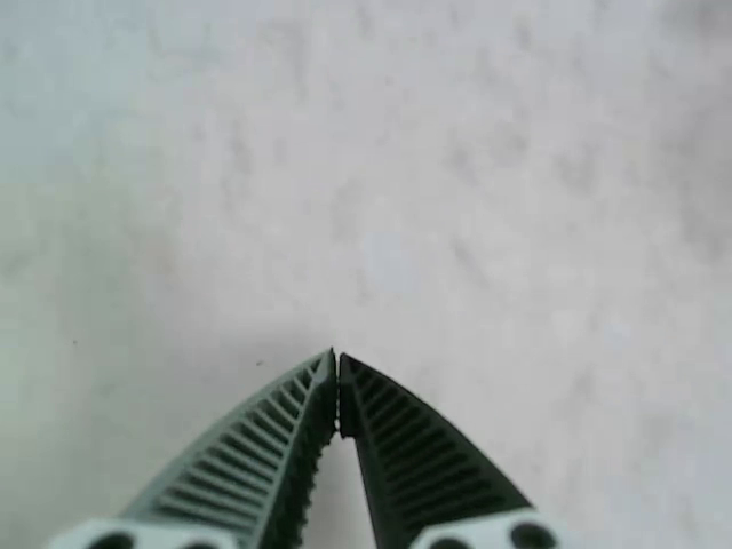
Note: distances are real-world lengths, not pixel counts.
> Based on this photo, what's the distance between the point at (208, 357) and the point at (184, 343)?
0.9 cm
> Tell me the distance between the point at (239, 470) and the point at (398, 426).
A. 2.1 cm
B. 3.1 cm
B
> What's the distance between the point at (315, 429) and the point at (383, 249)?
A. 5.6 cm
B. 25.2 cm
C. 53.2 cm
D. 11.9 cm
A
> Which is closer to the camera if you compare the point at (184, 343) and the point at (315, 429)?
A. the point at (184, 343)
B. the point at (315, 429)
B
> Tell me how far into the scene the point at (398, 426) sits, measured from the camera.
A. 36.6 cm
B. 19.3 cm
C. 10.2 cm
C
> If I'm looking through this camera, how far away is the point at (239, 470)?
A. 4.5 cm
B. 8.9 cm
B
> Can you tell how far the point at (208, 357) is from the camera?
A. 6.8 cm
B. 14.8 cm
B
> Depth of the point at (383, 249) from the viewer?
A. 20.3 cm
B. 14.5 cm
B
